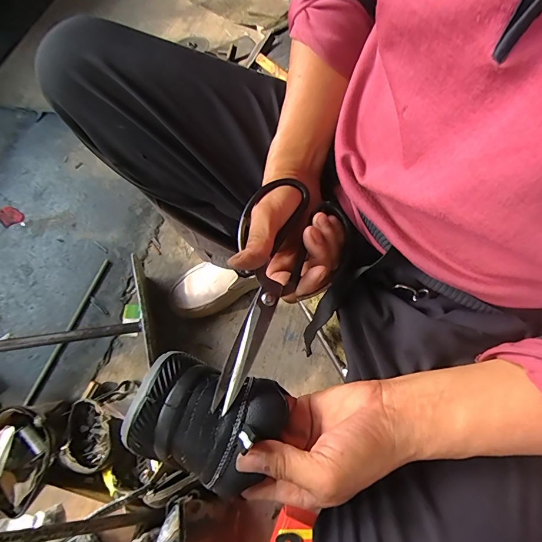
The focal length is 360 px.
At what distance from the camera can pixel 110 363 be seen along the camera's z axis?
2.208ft

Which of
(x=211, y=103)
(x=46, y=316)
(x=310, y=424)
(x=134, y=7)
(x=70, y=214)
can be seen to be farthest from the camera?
(x=134, y=7)

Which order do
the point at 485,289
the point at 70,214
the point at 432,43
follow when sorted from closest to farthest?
1. the point at 432,43
2. the point at 485,289
3. the point at 70,214

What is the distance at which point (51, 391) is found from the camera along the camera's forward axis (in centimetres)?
63.6

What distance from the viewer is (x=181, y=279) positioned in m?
0.708

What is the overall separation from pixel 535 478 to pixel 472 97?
0.254 m

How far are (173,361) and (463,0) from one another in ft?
0.974

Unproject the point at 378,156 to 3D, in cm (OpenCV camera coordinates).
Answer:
(8.7, -9.3, 29.0)

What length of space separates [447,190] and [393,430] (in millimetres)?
161

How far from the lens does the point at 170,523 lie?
19.25 inches

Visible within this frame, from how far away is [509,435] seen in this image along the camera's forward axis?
23.0cm

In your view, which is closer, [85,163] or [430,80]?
[430,80]

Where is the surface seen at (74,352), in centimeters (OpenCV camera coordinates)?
(-35.3, 14.7, 66.6)

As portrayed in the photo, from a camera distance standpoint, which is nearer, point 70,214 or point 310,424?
point 310,424

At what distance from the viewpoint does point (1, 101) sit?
81.0 cm

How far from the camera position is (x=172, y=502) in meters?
0.510

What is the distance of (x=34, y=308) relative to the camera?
2.276 ft

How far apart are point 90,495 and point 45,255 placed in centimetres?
45.1

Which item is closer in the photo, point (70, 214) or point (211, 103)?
point (211, 103)

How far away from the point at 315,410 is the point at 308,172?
0.220 metres

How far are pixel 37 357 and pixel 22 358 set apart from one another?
2.3cm

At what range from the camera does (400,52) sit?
22.5 cm

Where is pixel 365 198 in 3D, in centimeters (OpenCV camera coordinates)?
(7.9, -6.1, 29.9)
